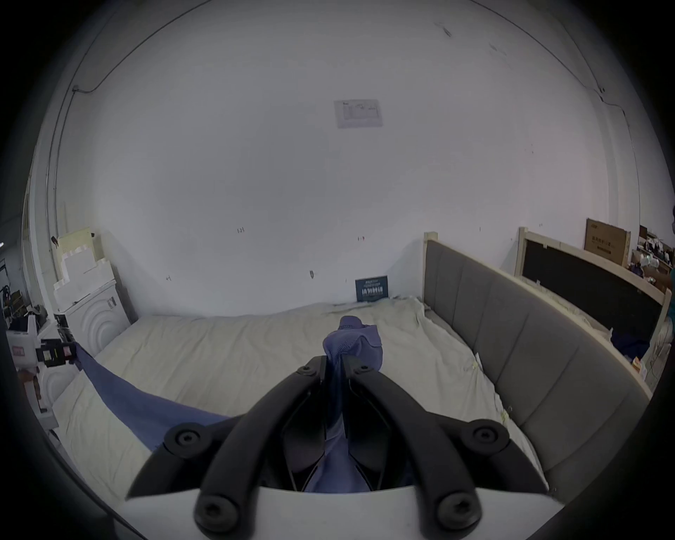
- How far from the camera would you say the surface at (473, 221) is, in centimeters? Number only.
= 96.4
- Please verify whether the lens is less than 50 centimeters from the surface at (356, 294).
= No.
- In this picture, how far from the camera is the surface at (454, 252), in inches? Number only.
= 26.5
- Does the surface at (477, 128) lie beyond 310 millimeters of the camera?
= Yes.
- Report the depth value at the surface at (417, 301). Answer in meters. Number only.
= 0.925
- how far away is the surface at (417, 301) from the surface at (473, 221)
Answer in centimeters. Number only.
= 58.7
